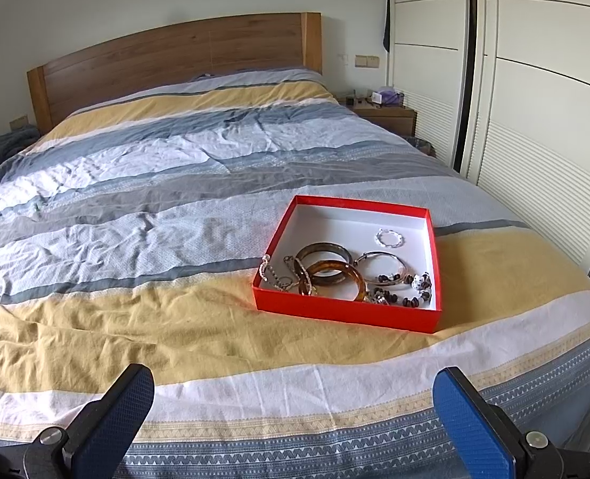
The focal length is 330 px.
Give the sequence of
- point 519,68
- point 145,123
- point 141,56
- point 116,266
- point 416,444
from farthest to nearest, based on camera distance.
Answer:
point 141,56 > point 145,123 > point 519,68 > point 116,266 > point 416,444

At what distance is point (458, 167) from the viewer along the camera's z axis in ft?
5.06

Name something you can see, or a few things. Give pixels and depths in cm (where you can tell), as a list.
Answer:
- nightstand (380, 113): 174.9 cm
- wooden headboard (175, 54): 159.8 cm
- silver chain (270, 274)
- shallow red box (340, 310): 32.9 cm
- beaded bracelet (409, 291)
- bed (127, 240): 48.5 cm

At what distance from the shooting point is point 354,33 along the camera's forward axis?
180.3cm

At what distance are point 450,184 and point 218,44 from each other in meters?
1.63

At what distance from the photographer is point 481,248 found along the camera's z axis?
0.43 meters

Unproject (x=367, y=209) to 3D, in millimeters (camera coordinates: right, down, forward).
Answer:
(107, -45, 482)

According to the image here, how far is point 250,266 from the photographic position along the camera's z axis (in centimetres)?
42.4

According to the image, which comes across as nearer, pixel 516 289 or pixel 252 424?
pixel 252 424

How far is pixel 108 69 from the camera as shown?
1527 mm

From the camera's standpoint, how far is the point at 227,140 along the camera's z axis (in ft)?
3.02

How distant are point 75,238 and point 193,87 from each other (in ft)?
4.20

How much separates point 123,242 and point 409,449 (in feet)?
1.60

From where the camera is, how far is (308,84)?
1.53 m

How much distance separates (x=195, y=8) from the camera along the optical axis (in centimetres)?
150.7

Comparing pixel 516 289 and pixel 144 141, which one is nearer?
pixel 516 289

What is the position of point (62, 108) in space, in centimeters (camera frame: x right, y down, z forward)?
(-143.0, -86.0, 154.6)

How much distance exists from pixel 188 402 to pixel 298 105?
4.307ft
